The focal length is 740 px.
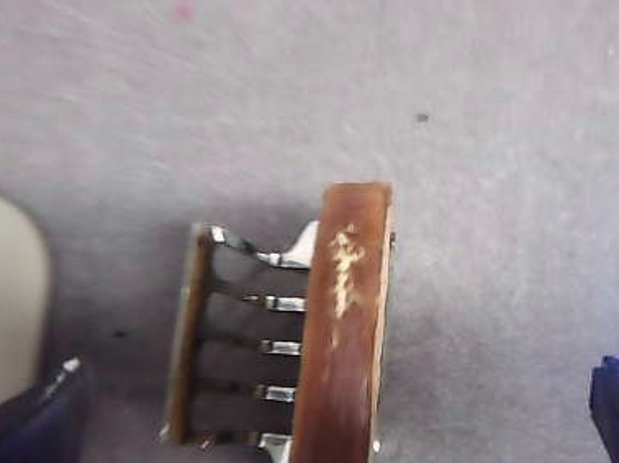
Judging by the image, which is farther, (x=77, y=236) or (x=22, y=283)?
(x=77, y=236)

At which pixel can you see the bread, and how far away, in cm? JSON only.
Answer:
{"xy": [343, 383], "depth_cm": 17.1}

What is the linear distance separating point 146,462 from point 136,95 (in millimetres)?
277

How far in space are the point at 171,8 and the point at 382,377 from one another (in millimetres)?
207

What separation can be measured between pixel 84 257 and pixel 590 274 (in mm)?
224

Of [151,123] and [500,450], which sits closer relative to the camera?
[500,450]

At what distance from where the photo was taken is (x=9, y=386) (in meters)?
0.300

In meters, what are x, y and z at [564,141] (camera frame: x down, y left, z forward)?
(-0.038, -0.109, 0.313)

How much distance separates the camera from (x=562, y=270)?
30.1 centimetres

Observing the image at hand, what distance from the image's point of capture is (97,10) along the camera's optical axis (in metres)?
0.380

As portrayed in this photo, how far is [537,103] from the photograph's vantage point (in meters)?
0.319

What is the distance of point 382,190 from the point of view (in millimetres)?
195

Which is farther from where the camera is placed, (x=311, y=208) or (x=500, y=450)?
(x=311, y=208)

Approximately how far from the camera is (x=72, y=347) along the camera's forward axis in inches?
13.34

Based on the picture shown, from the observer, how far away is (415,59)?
337mm

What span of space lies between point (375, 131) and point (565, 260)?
100 millimetres

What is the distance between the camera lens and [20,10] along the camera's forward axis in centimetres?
39.0

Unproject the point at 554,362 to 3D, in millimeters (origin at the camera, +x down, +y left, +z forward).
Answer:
(52, -98, 293)
